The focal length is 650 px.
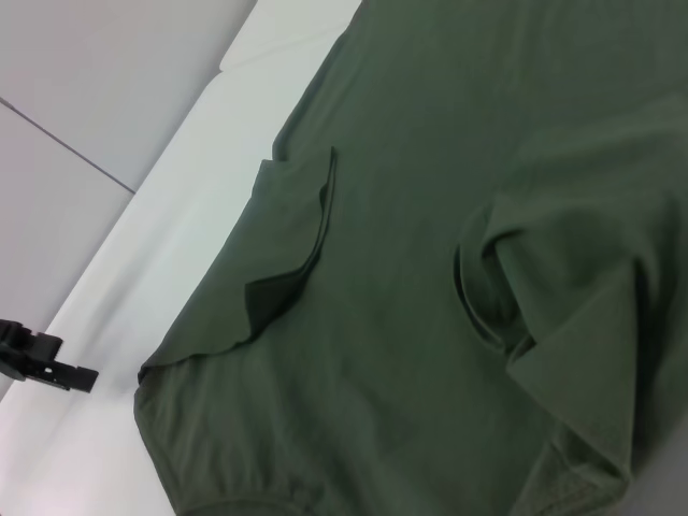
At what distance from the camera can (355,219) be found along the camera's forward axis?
476mm

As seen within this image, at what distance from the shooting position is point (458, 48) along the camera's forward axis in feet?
1.68

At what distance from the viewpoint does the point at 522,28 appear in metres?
0.47

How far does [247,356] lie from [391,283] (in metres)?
0.13

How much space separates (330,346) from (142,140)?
2.040 ft

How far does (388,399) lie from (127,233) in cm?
58.3

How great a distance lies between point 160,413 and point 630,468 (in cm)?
36.9

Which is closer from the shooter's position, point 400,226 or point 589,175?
point 589,175

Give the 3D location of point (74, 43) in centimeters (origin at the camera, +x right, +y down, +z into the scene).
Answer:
(-36.0, -28.3, 85.8)

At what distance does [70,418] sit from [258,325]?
295 millimetres

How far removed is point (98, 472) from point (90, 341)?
0.682ft

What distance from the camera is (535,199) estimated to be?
35.3 cm

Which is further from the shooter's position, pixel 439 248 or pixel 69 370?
pixel 69 370

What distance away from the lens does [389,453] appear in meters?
0.33

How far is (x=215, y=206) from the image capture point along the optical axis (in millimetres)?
690

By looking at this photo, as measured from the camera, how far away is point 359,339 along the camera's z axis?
39.5 centimetres

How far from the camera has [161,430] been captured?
1.648 ft

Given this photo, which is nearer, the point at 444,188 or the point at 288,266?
the point at 444,188

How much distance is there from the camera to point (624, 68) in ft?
1.20

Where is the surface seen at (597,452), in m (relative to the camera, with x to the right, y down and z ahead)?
(0.096, 0.075, 0.256)

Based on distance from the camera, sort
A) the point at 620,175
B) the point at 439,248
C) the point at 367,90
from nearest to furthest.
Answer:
the point at 620,175
the point at 439,248
the point at 367,90

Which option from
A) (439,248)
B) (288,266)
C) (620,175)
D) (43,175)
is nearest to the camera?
(620,175)

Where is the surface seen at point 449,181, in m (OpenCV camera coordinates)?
(0.064, -0.051, 0.421)
